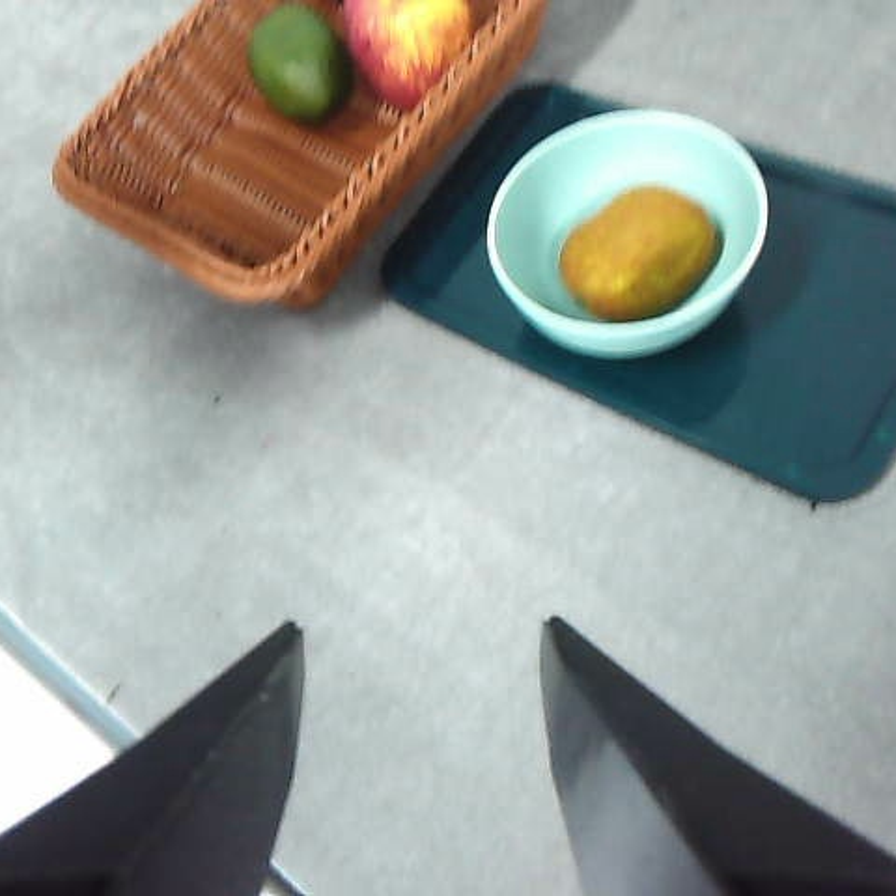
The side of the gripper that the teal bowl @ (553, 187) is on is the right.
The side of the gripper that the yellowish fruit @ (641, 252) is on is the right.
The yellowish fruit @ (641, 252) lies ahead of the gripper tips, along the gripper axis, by 27.6 cm.
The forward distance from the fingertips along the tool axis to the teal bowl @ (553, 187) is 32.7 cm.
